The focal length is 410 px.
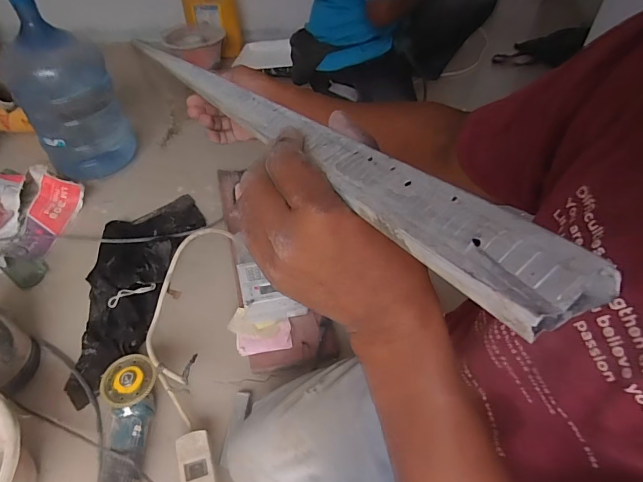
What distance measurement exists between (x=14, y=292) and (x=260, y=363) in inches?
26.47

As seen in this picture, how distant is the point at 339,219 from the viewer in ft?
0.665

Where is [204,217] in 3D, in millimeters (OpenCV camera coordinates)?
(-326, -63, 1115)

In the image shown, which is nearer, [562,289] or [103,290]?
[562,289]

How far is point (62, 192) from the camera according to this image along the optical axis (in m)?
1.118

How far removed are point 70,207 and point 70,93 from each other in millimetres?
303

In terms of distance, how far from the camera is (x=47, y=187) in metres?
1.110

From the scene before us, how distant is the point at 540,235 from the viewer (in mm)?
130

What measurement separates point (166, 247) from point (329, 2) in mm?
740

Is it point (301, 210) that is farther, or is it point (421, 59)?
point (421, 59)

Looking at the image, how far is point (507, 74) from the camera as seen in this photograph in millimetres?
1797

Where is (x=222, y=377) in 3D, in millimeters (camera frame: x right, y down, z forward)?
(-194, 266, 763)

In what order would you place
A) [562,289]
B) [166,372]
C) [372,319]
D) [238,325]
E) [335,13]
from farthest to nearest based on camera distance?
[335,13] > [238,325] > [166,372] > [372,319] > [562,289]

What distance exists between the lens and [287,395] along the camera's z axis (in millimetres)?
596

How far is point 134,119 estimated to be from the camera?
145.1cm

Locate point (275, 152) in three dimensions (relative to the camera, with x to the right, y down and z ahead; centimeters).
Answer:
(-2.5, -4.6, 21.9)

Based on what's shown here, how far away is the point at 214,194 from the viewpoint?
1.182 m

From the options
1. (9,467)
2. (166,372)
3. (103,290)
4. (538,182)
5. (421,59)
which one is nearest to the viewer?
(538,182)

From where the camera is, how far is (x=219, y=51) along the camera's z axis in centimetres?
164.8

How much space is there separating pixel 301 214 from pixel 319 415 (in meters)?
0.409

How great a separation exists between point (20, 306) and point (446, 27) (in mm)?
1370

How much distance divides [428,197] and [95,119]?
126.4 centimetres

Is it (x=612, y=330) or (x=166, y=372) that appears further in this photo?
(x=166, y=372)
